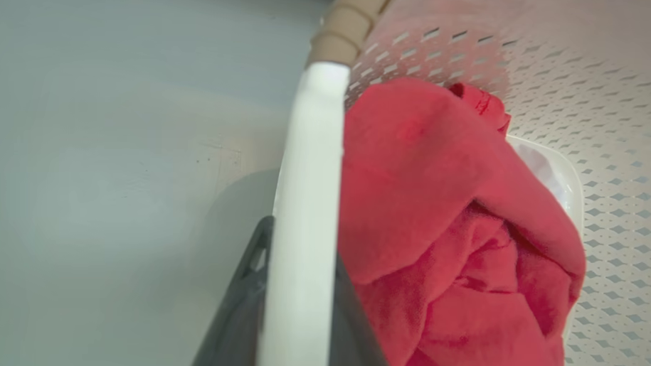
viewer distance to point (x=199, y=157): 21.0 cm.
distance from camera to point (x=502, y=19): 14.5 cm.
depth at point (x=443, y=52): 16.4 cm.
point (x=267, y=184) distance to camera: 22.6 cm.
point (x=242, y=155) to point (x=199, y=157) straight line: 2.7 cm.
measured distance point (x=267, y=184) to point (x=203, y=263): 6.5 cm.
